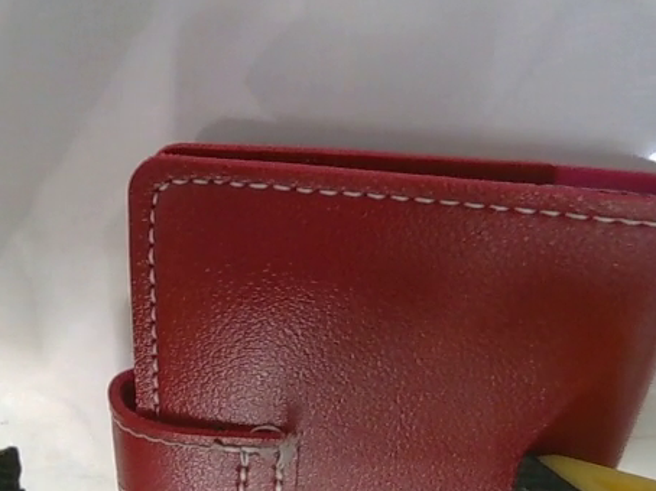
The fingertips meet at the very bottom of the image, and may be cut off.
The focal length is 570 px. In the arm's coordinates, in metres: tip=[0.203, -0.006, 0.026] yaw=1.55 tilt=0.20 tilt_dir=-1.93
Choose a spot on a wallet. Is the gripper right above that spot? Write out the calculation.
Wallet: pixel (409, 350)
Spot straight below the gripper: (268, 480)
Offset right in the image ≈ 0.020 m
Offset up in the image ≈ 0.025 m
Image right, in the arm's axes = (cos(yaw), sin(yaw)) = (cos(1.55), sin(1.55)) = (0.021, 1.000)
Image up, in the arm's axes = (-sin(yaw), cos(yaw)) = (-1.000, 0.021)
Move = offset right * image right + offset up * image up = 0.020 * (0.021, 1.000) + 0.025 * (-1.000, 0.021) = (-0.025, 0.021) m
Goal = tip + move = (0.203, -0.006) + (-0.025, 0.021) = (0.178, 0.015) m
Length of the move = sqrt((-0.025)^2 + 0.021^2) = 0.033 m
Lined up (within 0.02 m)? 0.033 >= 0.02, so no
